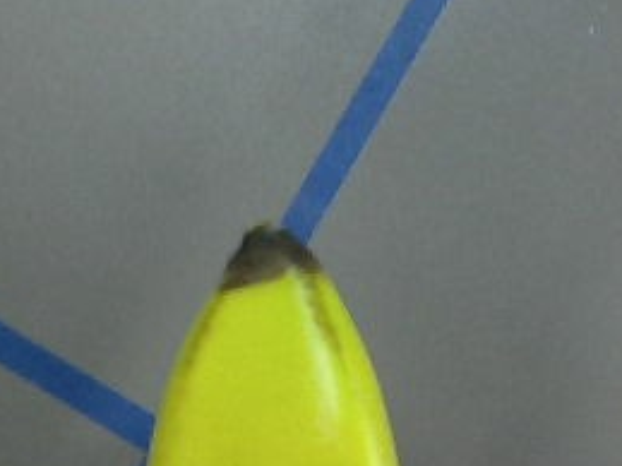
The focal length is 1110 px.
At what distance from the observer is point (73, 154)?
0.317 metres

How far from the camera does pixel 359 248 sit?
1.083 ft

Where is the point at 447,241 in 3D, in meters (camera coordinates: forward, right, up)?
(0.335, 0.040, -0.002)

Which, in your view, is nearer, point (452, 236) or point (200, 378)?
point (200, 378)

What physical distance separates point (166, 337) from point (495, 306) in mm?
97

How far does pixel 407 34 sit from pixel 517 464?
13.0 centimetres

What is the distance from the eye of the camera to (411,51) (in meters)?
0.336

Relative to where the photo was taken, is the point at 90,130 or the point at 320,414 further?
the point at 90,130

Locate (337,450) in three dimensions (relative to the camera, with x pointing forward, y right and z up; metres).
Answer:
(0.135, 0.003, -0.026)

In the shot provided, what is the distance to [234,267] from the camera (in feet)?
0.488

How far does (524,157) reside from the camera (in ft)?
1.117

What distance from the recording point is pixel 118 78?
320 millimetres

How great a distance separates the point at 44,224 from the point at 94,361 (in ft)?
0.137

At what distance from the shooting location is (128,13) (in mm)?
321

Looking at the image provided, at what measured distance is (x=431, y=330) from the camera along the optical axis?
1.092ft

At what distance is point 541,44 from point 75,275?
0.513 ft

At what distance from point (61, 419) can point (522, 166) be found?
0.507 feet

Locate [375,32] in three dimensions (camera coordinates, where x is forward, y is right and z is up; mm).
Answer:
(334, 19, 60)

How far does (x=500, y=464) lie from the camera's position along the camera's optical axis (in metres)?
0.334

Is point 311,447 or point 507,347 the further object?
point 507,347

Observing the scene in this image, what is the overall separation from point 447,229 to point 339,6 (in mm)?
74
